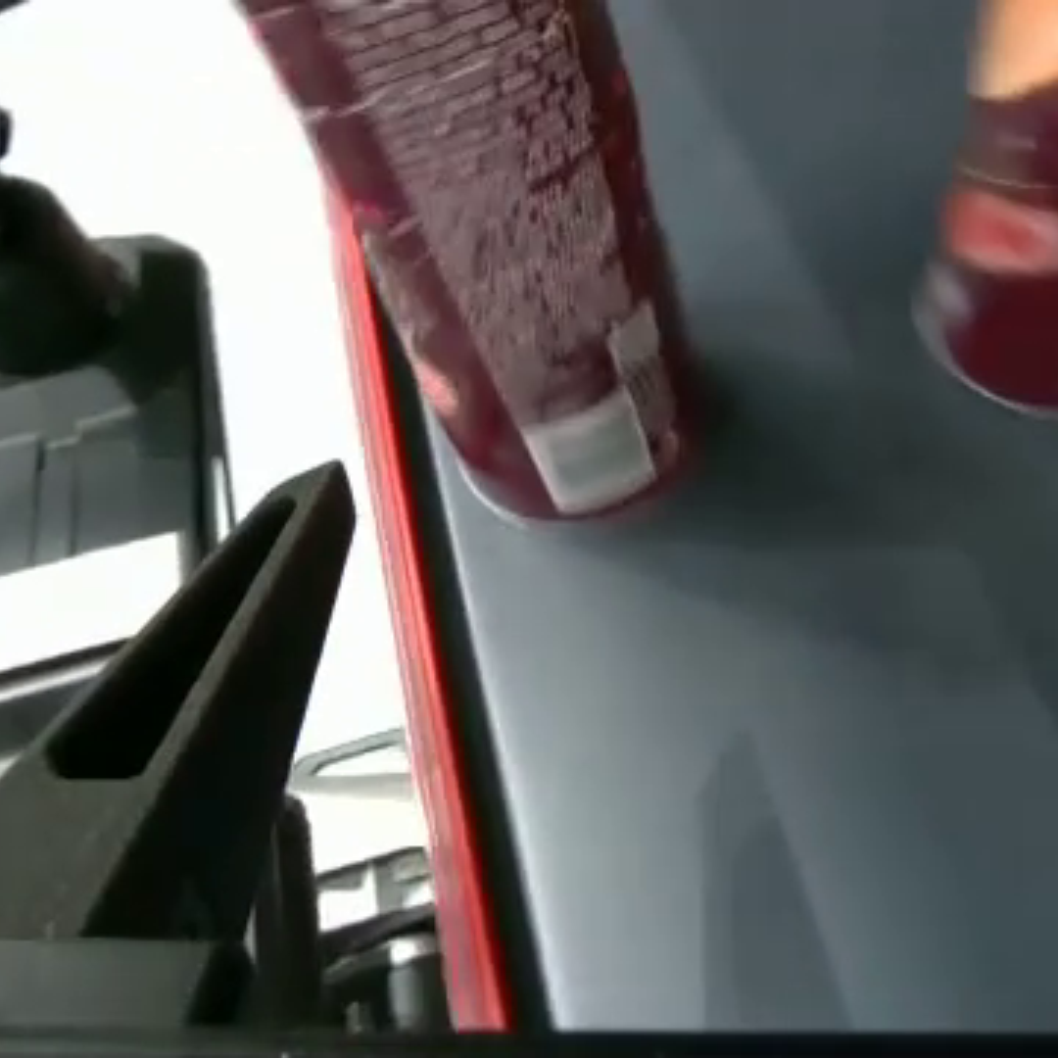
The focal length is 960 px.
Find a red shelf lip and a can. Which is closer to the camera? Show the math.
Red shelf lip: pixel (474, 956), depth ≈ 18.9 cm
Can: pixel (459, 92), depth ≈ 13.0 cm
Compare the depths: 13.0 < 18.9
Closer to the camera: can
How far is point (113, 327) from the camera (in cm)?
50.2
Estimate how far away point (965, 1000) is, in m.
0.177
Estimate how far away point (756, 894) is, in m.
0.191
